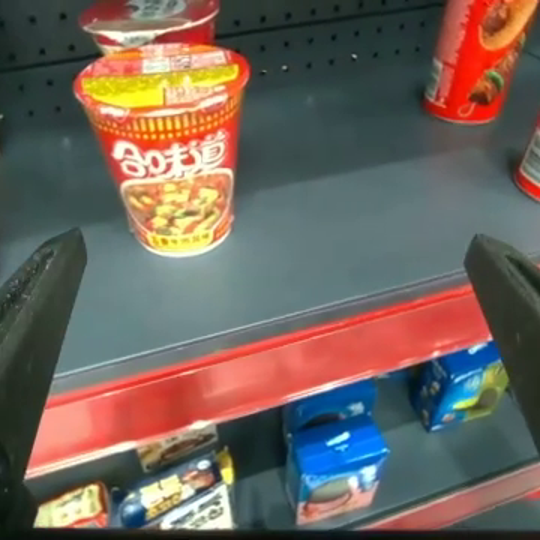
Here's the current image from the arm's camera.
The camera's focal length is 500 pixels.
**Question:** Starting above the noodle cup, does the gripper need to move right in the image to reach the grey shelf deck?
**Answer:** Yes

**Question:** If you covered the left half of this photo with your hand, would most of the grey shelf deck still be visible?
**Answer:** Yes

**Question:** Which half of the frame is the worse place to drop a tool that must not touch the noodle cup, left or right?
**Answer:** Left

**Question:** If fog creeps into the image from the bottom edge, which of the grey shelf deck or the noodle cup is swallowed first?
**Answer:** The grey shelf deck

